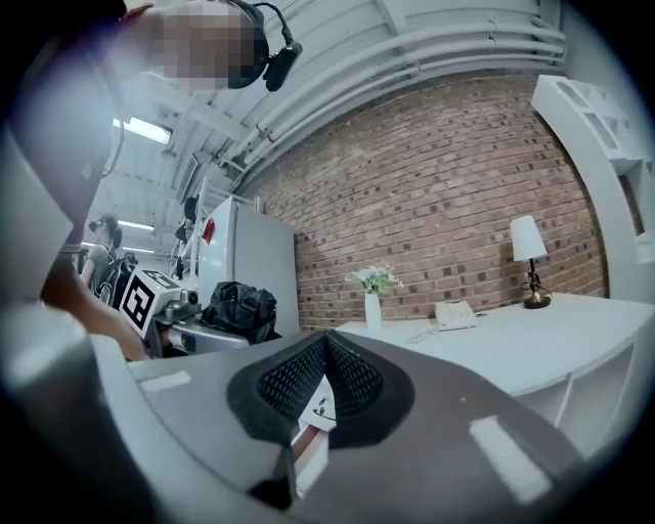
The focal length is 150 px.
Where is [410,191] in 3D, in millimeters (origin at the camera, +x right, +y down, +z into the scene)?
(486, -401, 821)

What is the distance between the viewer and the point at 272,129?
1.315m

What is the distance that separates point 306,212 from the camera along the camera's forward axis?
1.248 meters

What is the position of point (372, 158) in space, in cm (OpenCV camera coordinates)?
(30.2, -71.8, 96.8)

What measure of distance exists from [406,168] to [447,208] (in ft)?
1.177

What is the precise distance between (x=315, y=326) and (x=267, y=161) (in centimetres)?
195.7

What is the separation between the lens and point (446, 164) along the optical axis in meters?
0.703

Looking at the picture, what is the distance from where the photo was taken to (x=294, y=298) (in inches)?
43.25

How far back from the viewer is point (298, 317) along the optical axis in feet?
3.603

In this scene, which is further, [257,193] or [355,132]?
[257,193]

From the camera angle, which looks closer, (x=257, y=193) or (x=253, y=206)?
(x=253, y=206)

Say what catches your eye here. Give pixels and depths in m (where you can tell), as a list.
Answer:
- telephone (454, 315): 0.529 m
- flower vase (374, 306): 0.711 m
- lamp (528, 256)
- brick wall (439, 194): 0.732 m

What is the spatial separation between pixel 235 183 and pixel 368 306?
2278 millimetres

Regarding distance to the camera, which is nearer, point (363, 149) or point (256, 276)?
point (256, 276)

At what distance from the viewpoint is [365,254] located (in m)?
0.948

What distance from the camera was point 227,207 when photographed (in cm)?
75.9

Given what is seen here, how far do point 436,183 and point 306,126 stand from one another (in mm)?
1367

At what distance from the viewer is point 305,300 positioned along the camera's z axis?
1172mm
